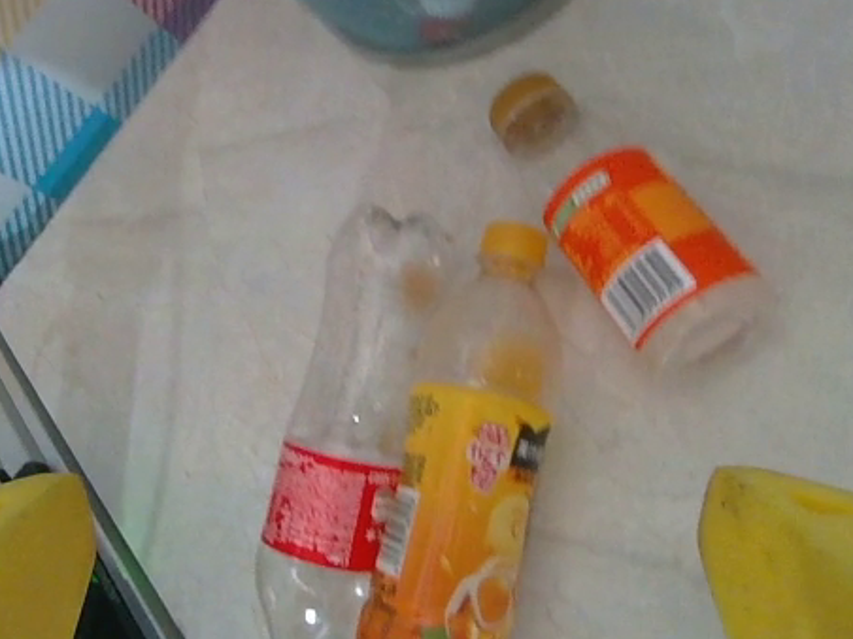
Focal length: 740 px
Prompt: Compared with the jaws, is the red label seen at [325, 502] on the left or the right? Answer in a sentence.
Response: With respect to the fingers, the red label seen at [325, 502] is located on the left.

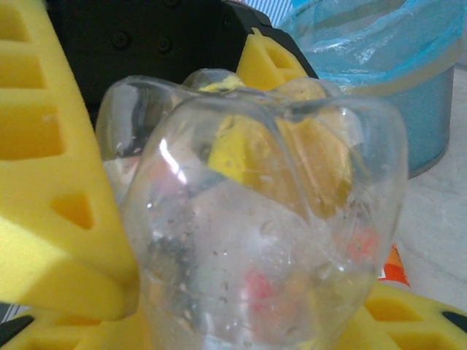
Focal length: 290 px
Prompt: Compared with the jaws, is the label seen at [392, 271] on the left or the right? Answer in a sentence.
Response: With respect to the fingers, the label seen at [392, 271] is located on the right.

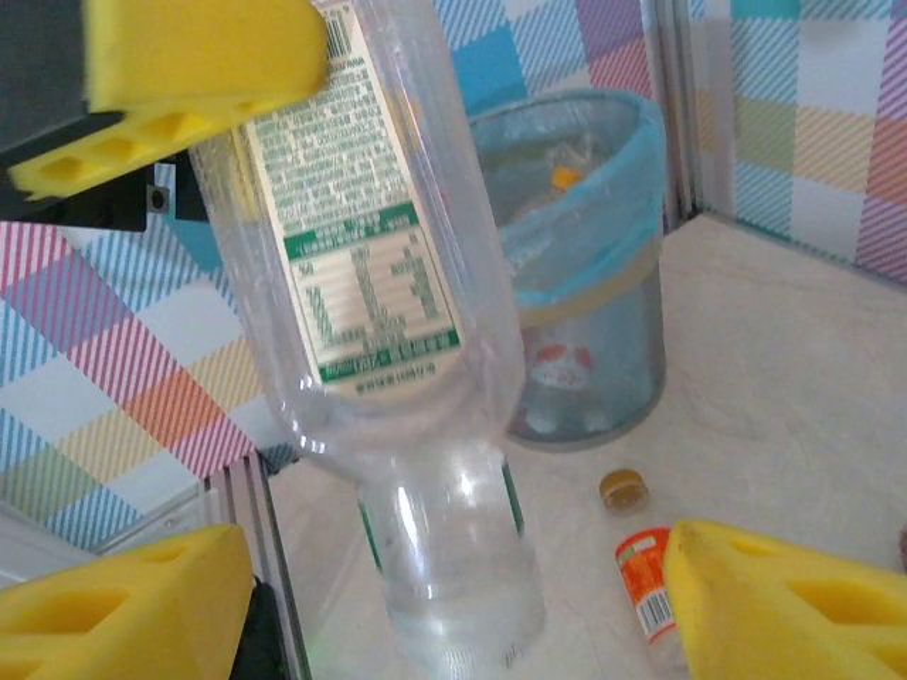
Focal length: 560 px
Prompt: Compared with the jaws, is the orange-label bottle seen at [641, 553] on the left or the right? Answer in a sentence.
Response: With respect to the fingers, the orange-label bottle seen at [641, 553] is located on the right.

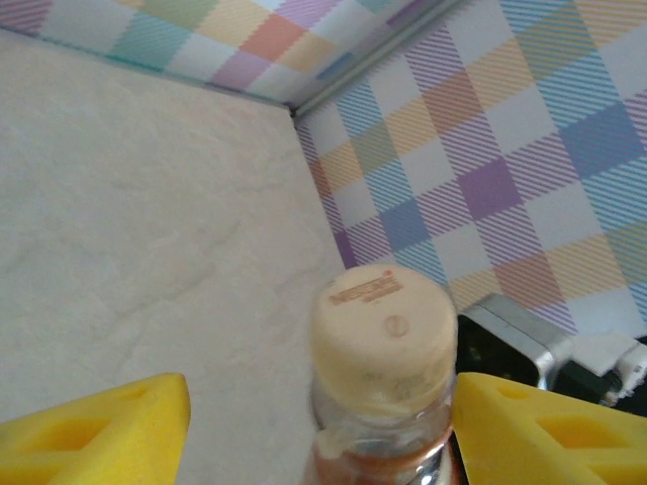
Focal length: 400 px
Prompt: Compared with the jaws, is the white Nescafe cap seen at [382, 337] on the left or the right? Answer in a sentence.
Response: With respect to the fingers, the white Nescafe cap seen at [382, 337] is located on the right.

